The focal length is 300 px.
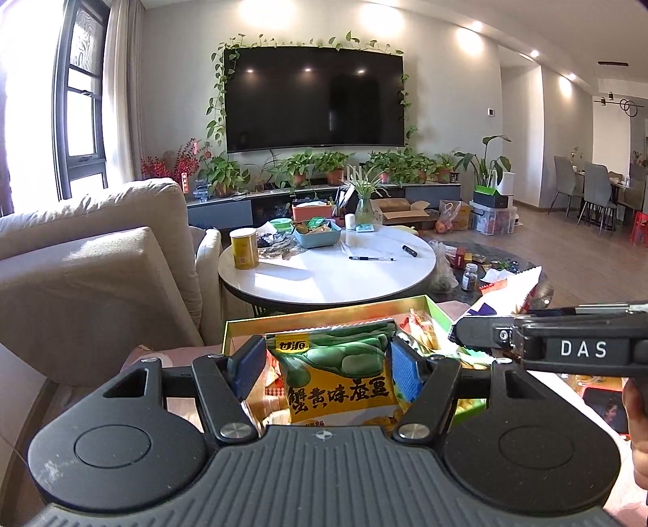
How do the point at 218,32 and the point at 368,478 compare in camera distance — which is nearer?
the point at 368,478

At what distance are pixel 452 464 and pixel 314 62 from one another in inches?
108.35

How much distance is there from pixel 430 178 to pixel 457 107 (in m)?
0.92

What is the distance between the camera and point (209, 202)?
2.19 meters

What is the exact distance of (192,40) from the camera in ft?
5.88

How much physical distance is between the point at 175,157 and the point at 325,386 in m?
2.53

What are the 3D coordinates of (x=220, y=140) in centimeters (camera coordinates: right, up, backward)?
(-84.1, 106.2, -220.9)

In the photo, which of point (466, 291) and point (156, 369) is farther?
point (466, 291)

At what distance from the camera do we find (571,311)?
14.5cm

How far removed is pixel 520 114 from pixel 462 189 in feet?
5.74

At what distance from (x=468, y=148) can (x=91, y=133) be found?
350.4 cm

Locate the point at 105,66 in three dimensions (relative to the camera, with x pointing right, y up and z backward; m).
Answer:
(-1.567, 1.477, -1.369)

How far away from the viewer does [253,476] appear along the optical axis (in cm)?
4.6

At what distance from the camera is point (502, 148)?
2.82m

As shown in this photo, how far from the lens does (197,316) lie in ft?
2.30

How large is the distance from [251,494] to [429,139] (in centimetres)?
315.6

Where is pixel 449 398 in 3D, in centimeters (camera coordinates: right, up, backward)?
(3.5, -3.5, -7.4)

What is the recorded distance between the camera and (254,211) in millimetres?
2352

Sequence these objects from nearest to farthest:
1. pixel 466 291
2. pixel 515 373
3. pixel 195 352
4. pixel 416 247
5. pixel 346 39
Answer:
pixel 515 373
pixel 195 352
pixel 466 291
pixel 416 247
pixel 346 39

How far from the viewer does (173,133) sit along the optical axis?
207.6cm

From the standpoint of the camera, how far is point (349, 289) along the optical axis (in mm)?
806

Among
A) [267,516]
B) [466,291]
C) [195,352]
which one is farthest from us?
[466,291]

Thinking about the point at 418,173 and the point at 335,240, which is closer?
the point at 335,240
